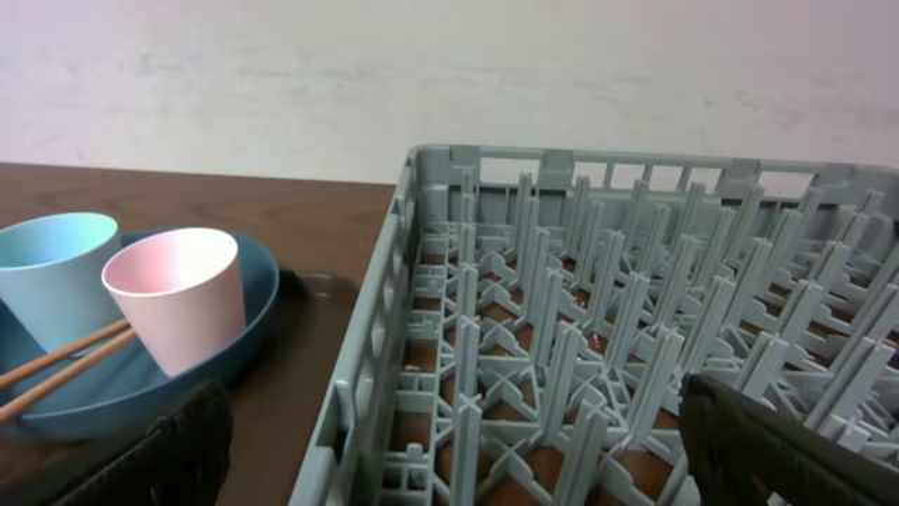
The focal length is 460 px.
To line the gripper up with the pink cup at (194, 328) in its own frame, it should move 15 centimeters to the left and 8 centimeters down.
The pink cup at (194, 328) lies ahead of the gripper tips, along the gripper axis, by 16 centimeters.
